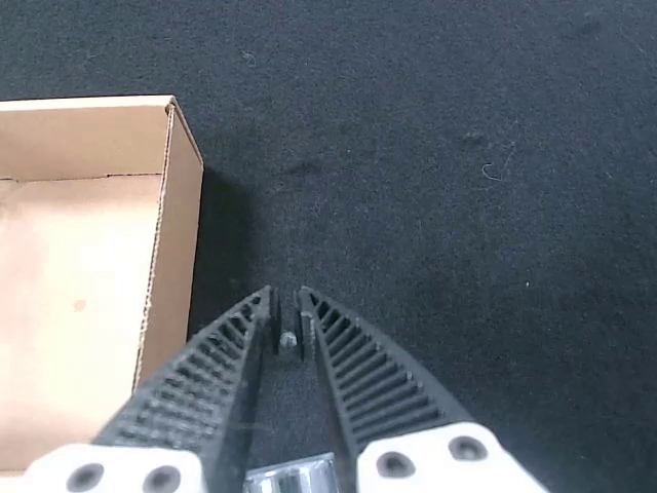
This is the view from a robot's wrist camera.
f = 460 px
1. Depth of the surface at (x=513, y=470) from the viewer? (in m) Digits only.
0.075
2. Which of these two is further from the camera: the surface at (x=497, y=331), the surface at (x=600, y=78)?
surface at (x=600, y=78)
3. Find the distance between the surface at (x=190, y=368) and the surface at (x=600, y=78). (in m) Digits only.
0.265
